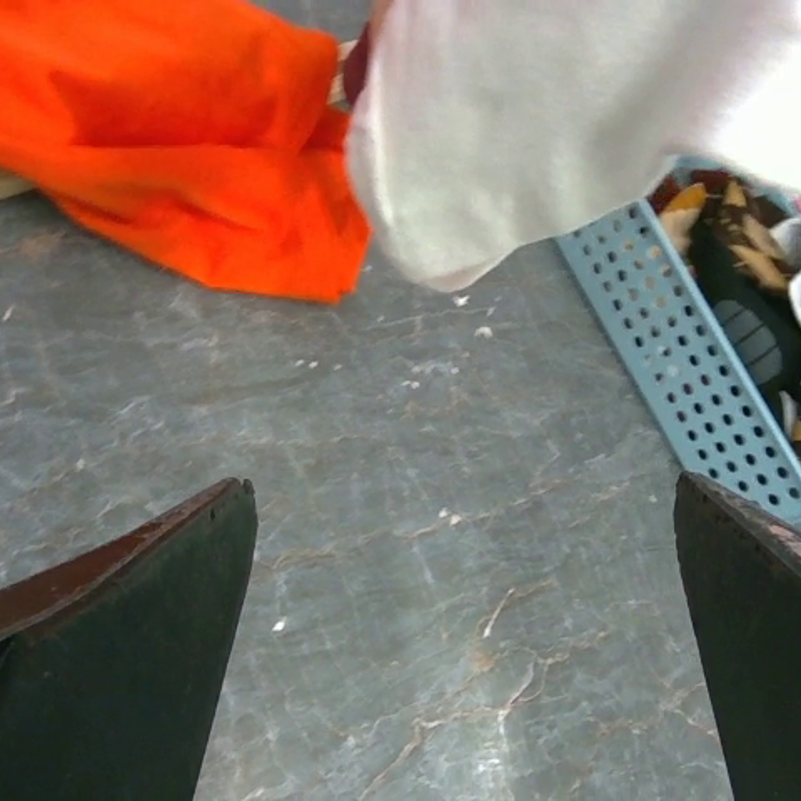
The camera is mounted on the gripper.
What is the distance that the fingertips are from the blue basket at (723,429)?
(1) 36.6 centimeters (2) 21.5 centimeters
1
